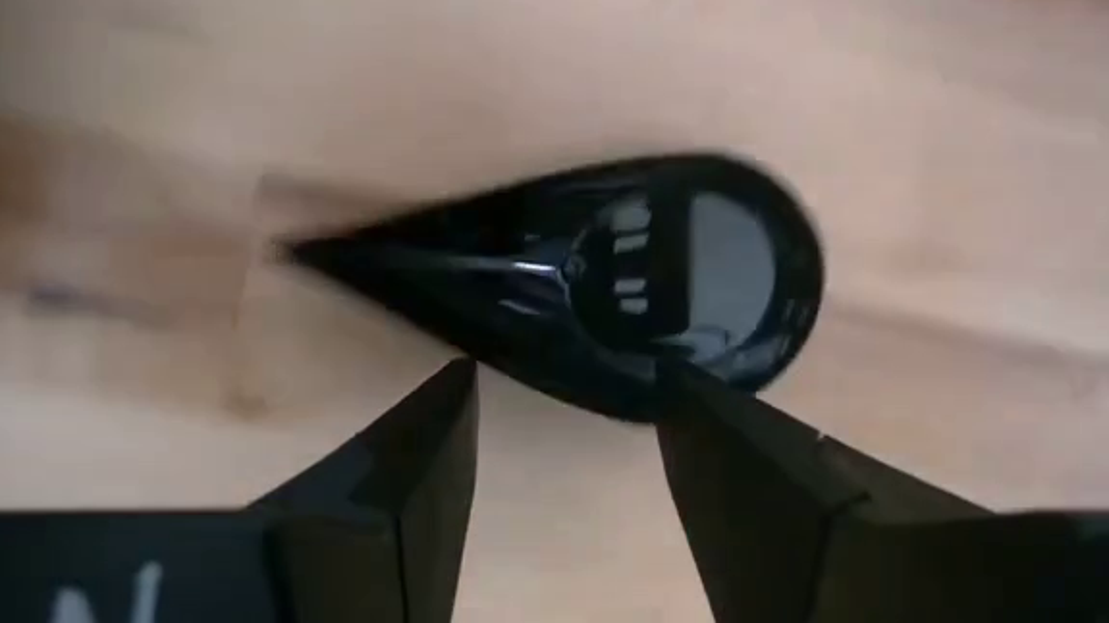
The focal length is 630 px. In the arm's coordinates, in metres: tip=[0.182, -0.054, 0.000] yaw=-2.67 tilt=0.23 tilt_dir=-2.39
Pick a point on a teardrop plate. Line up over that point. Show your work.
Teardrop plate: pixel (604, 286)
Where the gripper would land: (559, 372)
Offset right in the picture ~ 0.008 m
Offset up in the picture ~ 0.016 m
Picture right, in the arm's axes = (cos(yaw), sin(yaw)) = (cos(-2.67), sin(-2.67)) = (-0.891, -0.454)
Picture up, in the arm's axes = (-sin(yaw), cos(yaw)) = (0.454, -0.891)
Move = offset right * picture right + offset up * picture up = 0.008 * (-0.891, -0.454) + 0.016 * (0.454, -0.891) = (0.000, -0.018) m
Goal = tip + move = (0.182, -0.054) + (0.000, -0.018) = (0.182, -0.072) m
Distance to move = sqrt(0.000**2 + (-0.018)**2) = 0.018 m
Already lined up (within 0.02 m)? 0.018 < 0.02, so yes
